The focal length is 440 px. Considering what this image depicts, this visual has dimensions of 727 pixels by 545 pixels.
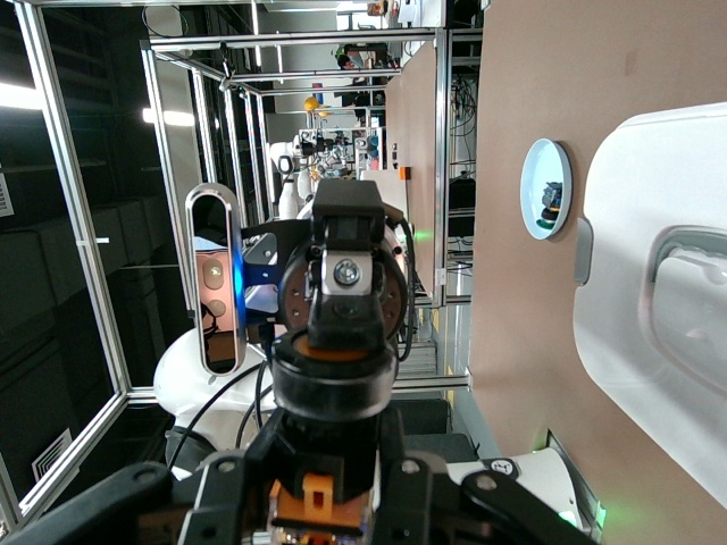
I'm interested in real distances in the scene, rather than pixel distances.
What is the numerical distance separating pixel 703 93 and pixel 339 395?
1.781 ft

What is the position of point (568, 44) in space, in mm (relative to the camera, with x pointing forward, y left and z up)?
(728, -338, 384)

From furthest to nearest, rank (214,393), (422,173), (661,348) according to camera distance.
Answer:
(422,173), (214,393), (661,348)

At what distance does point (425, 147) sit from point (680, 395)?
202.6 centimetres

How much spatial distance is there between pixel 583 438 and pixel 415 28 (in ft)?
5.604

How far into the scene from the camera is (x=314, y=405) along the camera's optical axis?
121mm

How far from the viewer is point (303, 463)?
0.124 m

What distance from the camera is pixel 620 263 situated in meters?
0.357

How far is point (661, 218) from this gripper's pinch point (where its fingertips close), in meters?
0.281

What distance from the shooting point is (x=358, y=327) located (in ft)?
0.441

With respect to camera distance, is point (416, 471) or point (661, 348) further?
point (661, 348)

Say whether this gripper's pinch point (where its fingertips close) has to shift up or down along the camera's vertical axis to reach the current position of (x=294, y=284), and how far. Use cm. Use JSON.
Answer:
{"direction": "up", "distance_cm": 5.4}

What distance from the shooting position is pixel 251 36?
1.792 meters

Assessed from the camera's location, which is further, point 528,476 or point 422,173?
point 422,173

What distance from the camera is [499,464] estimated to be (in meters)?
0.791

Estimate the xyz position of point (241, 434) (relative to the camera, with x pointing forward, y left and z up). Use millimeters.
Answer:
(600, 171, -219)

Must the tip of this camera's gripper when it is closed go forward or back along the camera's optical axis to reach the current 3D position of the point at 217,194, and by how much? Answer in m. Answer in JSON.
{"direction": "forward", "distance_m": 0.102}

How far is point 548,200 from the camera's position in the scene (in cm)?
78.6

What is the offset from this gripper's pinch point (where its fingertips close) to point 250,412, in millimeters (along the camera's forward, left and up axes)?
(404, 140, -119)

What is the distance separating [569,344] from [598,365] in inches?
15.94

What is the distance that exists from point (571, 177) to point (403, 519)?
751mm

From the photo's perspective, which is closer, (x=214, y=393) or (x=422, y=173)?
(x=214, y=393)

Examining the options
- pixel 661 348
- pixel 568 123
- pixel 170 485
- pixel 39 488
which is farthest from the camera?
pixel 39 488

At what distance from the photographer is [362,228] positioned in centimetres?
17.0

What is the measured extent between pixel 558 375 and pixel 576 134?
42.8cm

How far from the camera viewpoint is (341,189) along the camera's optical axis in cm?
19.5

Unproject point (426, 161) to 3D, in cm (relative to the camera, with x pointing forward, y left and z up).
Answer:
(216.8, -29.6, 55.7)
